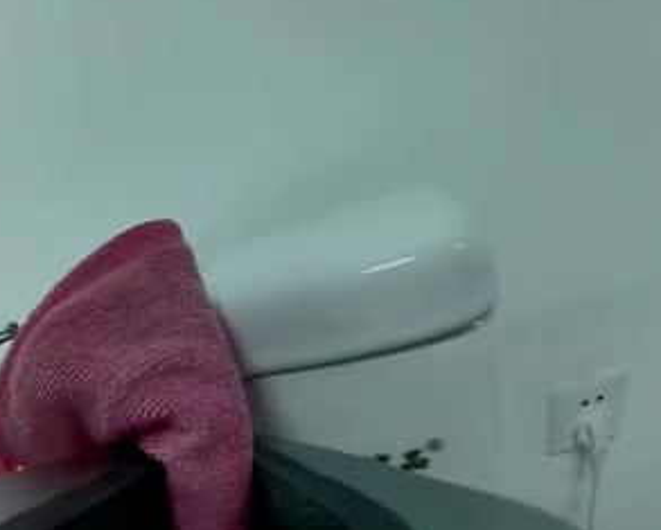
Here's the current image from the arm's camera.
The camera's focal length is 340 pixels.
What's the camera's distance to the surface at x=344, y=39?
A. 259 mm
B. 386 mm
A.
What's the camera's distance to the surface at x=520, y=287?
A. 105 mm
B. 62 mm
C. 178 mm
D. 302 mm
D.
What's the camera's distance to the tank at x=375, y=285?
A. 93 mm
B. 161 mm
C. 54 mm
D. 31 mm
A.
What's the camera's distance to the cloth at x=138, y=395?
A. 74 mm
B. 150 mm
A.
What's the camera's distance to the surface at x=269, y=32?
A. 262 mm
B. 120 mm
A.
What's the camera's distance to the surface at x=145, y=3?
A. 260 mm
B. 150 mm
A.
